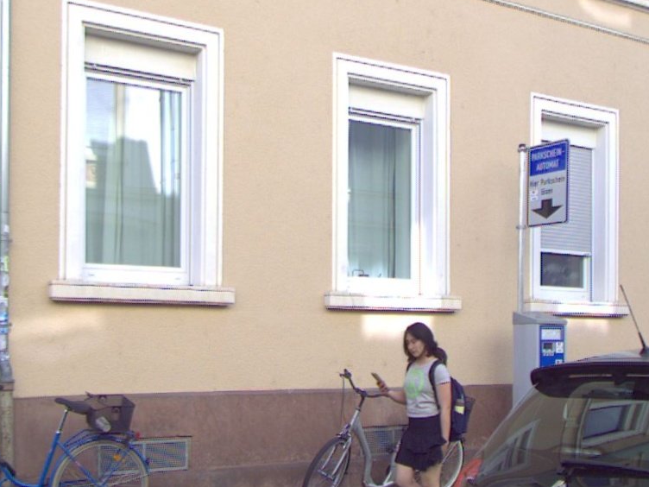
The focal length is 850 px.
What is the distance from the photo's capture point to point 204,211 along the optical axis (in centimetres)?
693

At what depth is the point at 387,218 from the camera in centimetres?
898

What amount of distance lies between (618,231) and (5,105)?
21.8ft

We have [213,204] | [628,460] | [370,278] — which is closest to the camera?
[628,460]

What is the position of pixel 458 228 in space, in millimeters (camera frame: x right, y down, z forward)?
(1301, -125, 8455)

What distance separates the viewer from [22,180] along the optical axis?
614cm

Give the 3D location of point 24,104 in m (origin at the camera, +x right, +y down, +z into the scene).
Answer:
(-2.20, -0.97, 6.21)

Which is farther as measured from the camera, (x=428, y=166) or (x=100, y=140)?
(x=428, y=166)

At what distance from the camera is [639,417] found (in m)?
4.80

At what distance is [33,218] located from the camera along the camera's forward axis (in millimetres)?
6161

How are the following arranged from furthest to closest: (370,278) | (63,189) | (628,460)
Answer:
1. (370,278)
2. (63,189)
3. (628,460)

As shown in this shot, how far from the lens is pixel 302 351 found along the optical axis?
24.1 ft

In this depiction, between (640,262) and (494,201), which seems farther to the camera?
(640,262)

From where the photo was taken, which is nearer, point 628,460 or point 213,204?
point 628,460

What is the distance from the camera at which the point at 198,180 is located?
6963 mm

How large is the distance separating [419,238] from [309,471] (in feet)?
8.23

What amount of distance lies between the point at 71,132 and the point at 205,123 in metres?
1.14

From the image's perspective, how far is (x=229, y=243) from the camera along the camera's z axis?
23.1ft

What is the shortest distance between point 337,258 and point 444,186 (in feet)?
4.68

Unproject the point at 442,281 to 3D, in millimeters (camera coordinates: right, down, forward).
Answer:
(1117, 357, 8246)

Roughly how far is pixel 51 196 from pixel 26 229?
1.00 ft

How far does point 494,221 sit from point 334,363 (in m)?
2.33

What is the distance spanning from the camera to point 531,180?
325 inches
